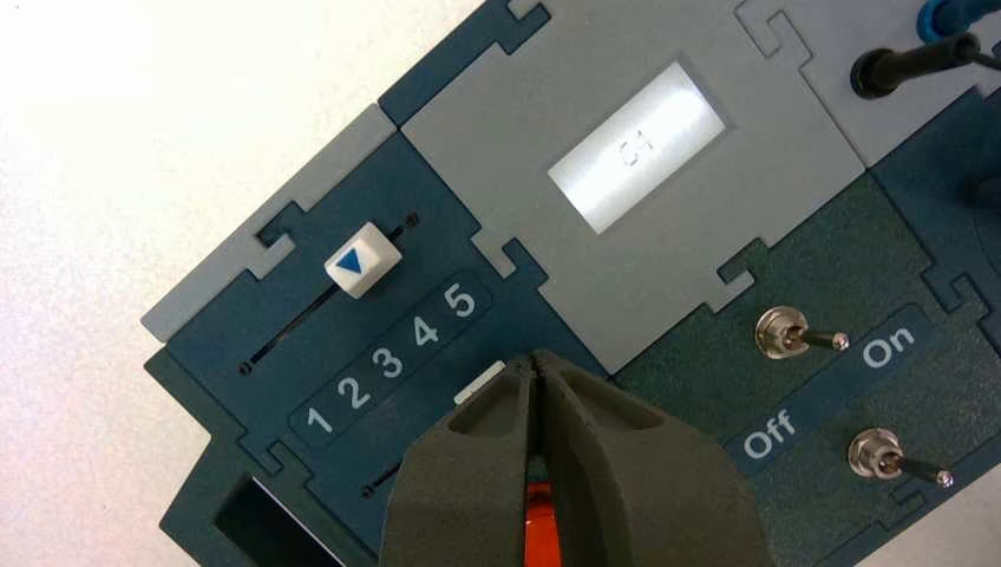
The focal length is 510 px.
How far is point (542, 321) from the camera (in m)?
0.161
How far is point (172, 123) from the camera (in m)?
0.230
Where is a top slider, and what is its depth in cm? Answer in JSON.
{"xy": [361, 261], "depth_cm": 14.1}
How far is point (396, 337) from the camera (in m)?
0.161
